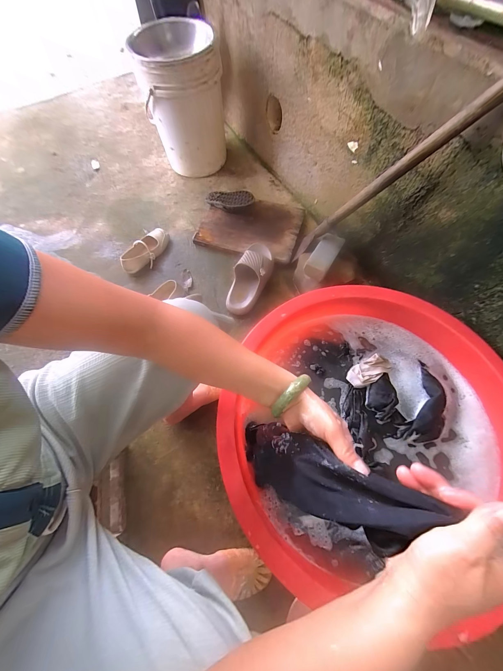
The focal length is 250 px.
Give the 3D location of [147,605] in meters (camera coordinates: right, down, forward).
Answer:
(-0.114, 0.295, 0.276)

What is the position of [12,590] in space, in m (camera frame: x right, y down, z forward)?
(-0.272, 0.290, 0.287)

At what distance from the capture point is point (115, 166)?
41.48 inches

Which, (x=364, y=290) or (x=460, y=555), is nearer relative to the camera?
(x=460, y=555)

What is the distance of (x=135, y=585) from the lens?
29.7cm

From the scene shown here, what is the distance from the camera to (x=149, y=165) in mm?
1046

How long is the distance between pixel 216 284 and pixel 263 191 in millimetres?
515

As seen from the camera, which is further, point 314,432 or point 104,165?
point 104,165

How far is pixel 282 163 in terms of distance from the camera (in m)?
1.002

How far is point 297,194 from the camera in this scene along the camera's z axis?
101.4cm

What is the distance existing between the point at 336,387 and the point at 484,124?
59.0cm

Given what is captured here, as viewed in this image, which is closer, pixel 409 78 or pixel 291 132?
pixel 409 78

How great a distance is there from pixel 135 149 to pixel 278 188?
2.033 feet

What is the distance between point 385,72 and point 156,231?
76.3 cm

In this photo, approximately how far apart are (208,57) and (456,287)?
0.956m

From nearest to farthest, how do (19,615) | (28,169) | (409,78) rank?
1. (19,615)
2. (409,78)
3. (28,169)

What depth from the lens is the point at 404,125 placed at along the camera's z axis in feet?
1.933

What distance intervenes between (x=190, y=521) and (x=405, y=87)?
3.637ft

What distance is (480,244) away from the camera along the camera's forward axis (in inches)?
22.34

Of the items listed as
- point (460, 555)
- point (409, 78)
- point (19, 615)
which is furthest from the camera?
point (409, 78)

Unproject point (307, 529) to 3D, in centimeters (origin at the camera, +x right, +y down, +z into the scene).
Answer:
(11.4, 39.3, 51.0)

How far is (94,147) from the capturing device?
3.543ft

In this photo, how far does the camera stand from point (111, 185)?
1.007 m
